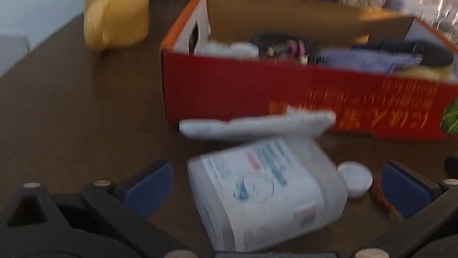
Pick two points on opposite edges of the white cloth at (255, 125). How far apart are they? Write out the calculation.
Real size ≈ 11.2 cm
Edges: (179, 128), (335, 122)
Size in the image = √((335 - 179)² + (128 - 122)²) = 156 px
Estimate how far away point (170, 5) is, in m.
0.592
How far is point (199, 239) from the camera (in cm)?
18.7
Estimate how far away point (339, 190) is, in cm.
18.5
